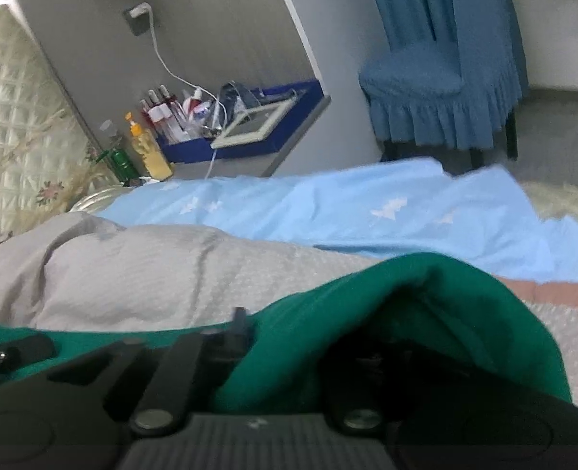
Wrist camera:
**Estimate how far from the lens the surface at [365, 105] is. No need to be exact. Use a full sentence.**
The range from the camera to the surface at [365, 105] is 1172 mm.

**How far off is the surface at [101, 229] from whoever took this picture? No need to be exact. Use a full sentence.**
Seen from the camera, the surface at [101, 229] lies at a depth of 393 mm.

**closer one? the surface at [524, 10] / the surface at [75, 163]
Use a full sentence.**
Between the surface at [524, 10] and the surface at [75, 163], the one closer to the camera is the surface at [75, 163].

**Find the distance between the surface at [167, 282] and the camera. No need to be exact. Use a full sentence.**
The range from the camera to the surface at [167, 282] is 297 mm.

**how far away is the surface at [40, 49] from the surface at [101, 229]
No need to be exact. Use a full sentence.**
The direct distance between the surface at [101, 229] and the surface at [40, 49] works out to 665 mm.

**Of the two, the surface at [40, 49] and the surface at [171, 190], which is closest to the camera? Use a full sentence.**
Between the surface at [40, 49] and the surface at [171, 190], the one closer to the camera is the surface at [171, 190].

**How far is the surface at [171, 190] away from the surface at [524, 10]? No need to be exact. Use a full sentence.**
The distance of the surface at [171, 190] from the surface at [524, 10] is about 1687 mm.

